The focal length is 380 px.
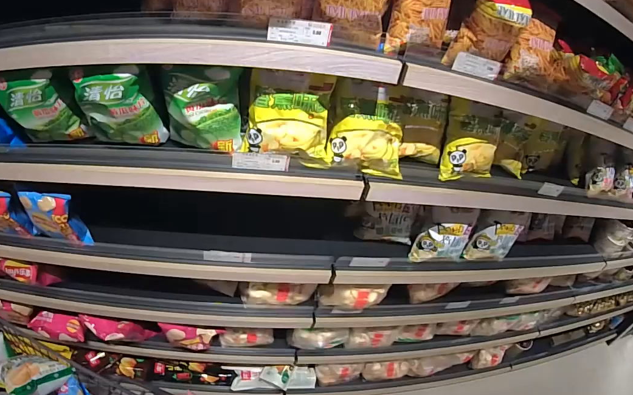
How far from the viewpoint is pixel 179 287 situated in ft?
3.12

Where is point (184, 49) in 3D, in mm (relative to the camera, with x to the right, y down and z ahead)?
(-183, -215, 487)

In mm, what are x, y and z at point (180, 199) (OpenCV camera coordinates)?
(-696, 12, 1845)

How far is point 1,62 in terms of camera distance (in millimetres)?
433

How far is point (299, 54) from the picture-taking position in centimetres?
52.8

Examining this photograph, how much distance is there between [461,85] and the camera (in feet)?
2.00

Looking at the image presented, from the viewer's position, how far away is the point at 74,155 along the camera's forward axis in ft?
2.06

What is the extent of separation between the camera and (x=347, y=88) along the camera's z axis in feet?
2.19

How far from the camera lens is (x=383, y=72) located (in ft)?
1.87

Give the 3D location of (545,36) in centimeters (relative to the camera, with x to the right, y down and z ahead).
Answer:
(46.1, -30.1, 58.1)

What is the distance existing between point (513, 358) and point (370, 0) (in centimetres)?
185.8

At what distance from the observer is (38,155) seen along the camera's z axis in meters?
0.61

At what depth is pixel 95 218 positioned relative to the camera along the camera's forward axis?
1.72m
